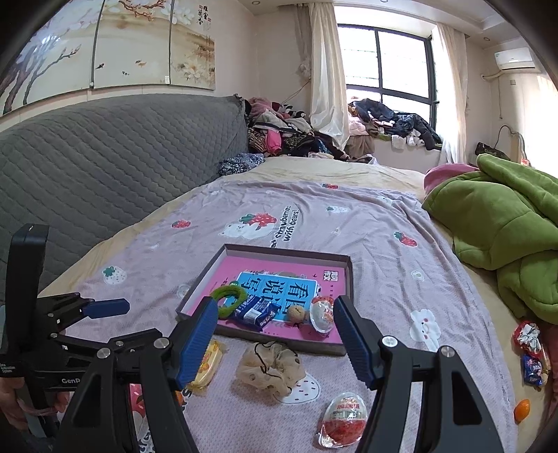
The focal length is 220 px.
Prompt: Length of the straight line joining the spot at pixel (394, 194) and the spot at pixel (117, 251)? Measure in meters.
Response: 1.092 m

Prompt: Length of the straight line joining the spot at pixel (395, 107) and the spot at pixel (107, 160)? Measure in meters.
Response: 3.529 m

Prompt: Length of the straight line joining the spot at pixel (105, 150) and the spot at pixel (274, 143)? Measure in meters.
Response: 1.416 m

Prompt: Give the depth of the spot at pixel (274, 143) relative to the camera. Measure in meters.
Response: 1.727 m

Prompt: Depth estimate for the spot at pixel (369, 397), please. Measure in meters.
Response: 0.218 m

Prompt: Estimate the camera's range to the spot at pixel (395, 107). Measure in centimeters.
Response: 240.1 cm

